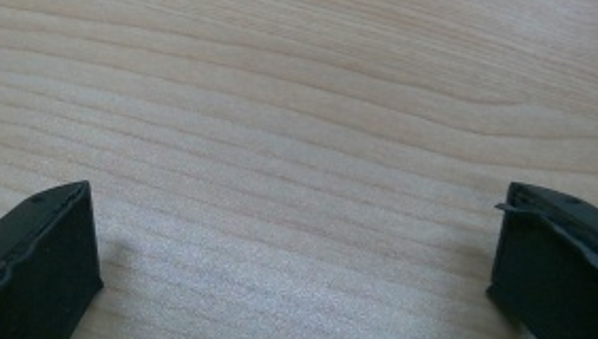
1. Would you say the spot at [552, 77] is behind the spot at [340, 306], depth-wise, from the camera's view?
1) No
2) Yes
2
2. How far does the camera sit from the spot at [524, 140]?
1) 4.7 inches
2) 8.2 inches
3) 14.1 inches
4) 2.7 inches
1
3. Say the depth of the spot at [255, 58].
1) 5.0 inches
2) 2.3 inches
1
4. Tell me the distance from the viewpoint to the spot at [539, 132].
1) 11.7 inches
2) 4.8 inches
3) 7.5 inches
2
5. Give an estimate of the distance between the spot at [340, 306] and the spot at [539, 132].
1) 2.7 inches
2) 4.7 inches
1
6. What depth would a depth sensor at the camera report for the spot at [482, 198]?
1) 6.8 inches
2) 16.6 inches
3) 10.6 inches
4) 4.4 inches
4
